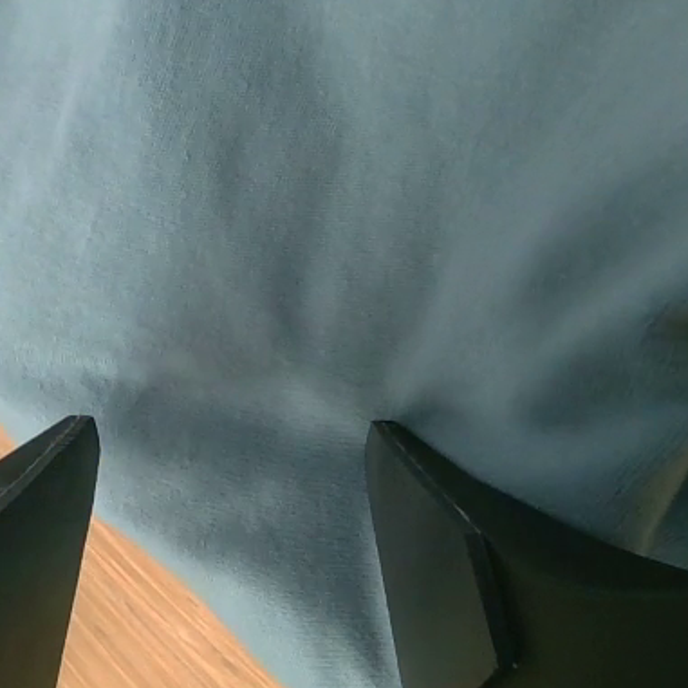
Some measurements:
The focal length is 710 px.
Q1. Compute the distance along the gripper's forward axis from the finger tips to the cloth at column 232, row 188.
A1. 4.3 centimetres.

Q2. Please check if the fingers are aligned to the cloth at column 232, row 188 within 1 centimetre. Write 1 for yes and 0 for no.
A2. 0

